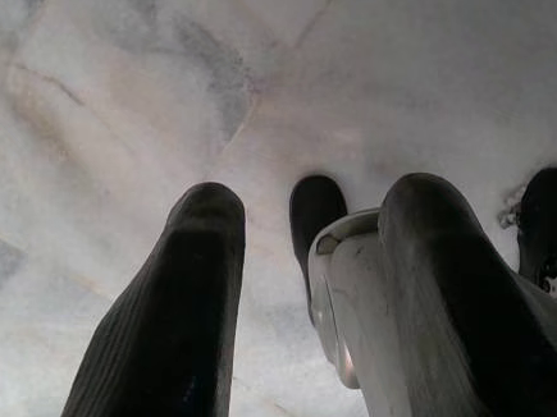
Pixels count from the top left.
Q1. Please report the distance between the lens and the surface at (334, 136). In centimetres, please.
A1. 62.8 centimetres.

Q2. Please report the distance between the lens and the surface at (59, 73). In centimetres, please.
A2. 62.3 centimetres.

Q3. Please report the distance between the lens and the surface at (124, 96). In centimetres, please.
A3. 62.5 centimetres.

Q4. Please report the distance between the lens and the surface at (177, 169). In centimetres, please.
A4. 63.6 centimetres.

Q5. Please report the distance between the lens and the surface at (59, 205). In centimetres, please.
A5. 64.6 centimetres.

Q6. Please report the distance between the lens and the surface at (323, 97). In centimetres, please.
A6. 62.1 centimetres.

